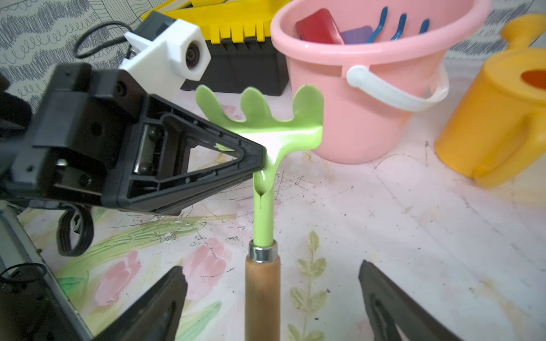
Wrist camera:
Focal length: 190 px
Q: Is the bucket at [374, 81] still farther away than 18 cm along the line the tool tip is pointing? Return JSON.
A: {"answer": false}
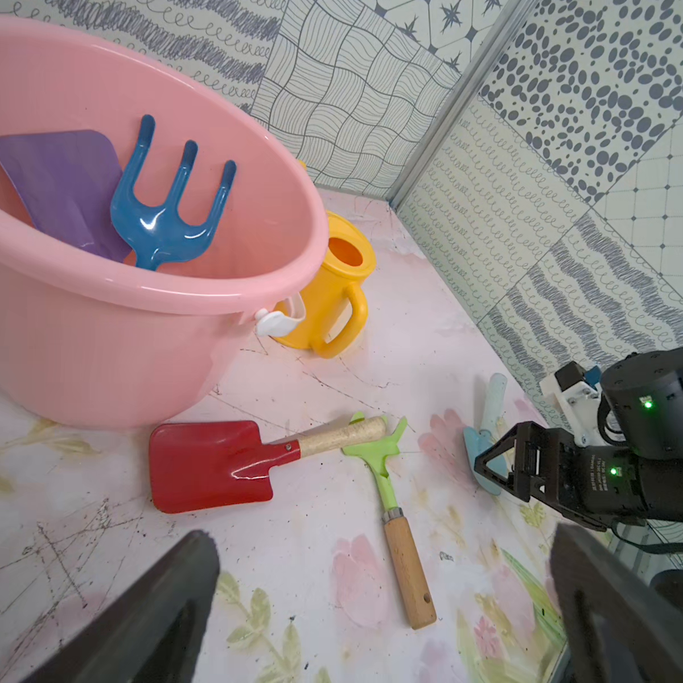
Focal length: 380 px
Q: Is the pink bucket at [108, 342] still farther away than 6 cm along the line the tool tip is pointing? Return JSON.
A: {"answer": true}
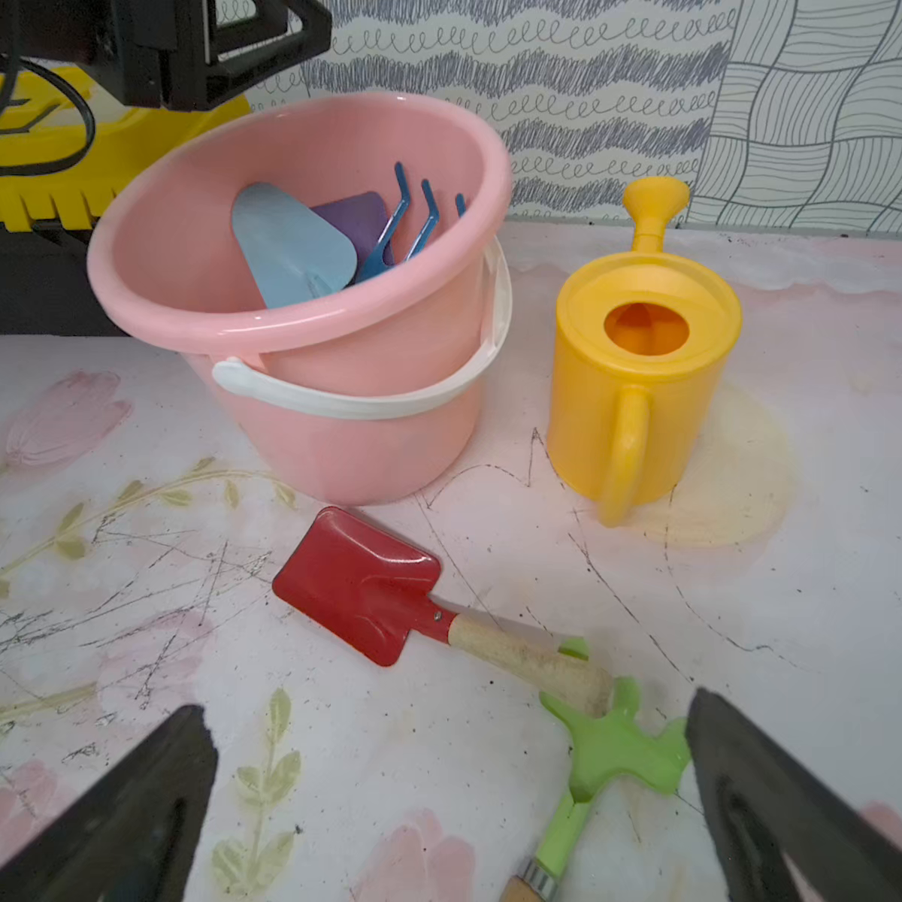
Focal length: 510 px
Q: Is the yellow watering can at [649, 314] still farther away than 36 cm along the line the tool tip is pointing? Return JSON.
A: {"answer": false}
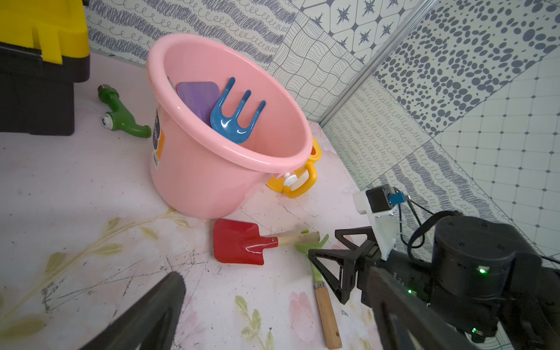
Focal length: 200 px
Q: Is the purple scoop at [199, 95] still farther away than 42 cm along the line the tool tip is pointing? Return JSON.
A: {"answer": false}
